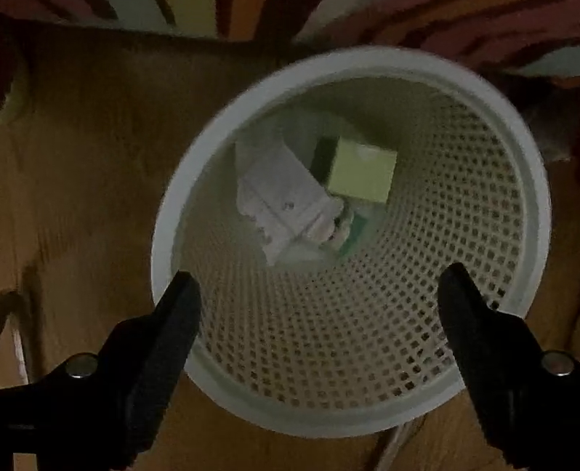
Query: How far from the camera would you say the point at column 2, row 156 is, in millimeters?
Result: around 384mm
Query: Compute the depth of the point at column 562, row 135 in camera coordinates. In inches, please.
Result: around 15.9in
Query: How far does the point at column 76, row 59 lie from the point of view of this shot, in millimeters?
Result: around 373mm
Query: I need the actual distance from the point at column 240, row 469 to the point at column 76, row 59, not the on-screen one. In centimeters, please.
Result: around 53.7cm
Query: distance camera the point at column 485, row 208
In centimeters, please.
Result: around 31.3cm
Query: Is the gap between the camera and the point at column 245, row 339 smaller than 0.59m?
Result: yes
